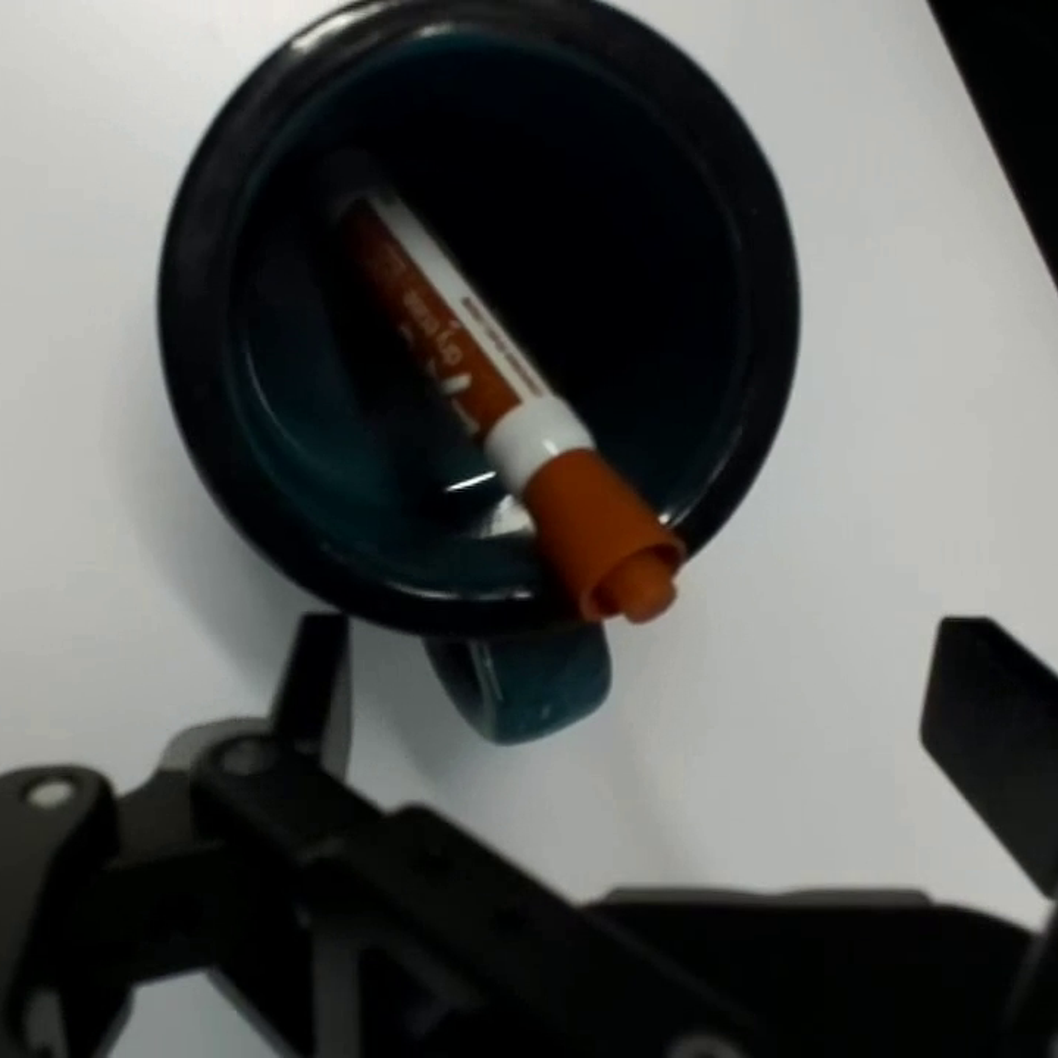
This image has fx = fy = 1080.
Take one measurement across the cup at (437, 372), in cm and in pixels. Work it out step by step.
Real size ≈ 10.0 cm
Edges: (279, 569), (690, 60)
Apparent size = √((690 − 279)² + (569 − 60)²) = 654 px
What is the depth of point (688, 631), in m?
0.283
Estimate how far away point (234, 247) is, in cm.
15.5
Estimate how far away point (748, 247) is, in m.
0.173
